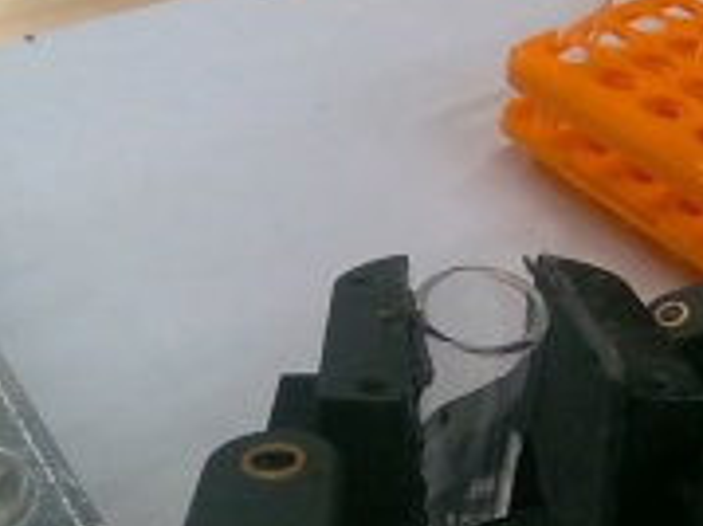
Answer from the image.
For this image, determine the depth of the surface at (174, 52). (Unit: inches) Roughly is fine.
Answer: Along the camera's viewing axis, the surface at (174, 52) is 16 inches out.
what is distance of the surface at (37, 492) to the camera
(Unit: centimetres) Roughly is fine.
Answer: Seen from the camera, the surface at (37, 492) lies at a depth of 14 centimetres.
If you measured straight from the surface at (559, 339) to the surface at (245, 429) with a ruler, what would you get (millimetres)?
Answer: Taking depth into account, the surface at (559, 339) and the surface at (245, 429) are 166 millimetres apart.
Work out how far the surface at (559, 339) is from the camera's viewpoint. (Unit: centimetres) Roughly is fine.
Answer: Measured from the camera, the surface at (559, 339) is 9 centimetres away.
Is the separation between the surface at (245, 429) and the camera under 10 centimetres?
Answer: No
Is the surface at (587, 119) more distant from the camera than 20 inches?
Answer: No
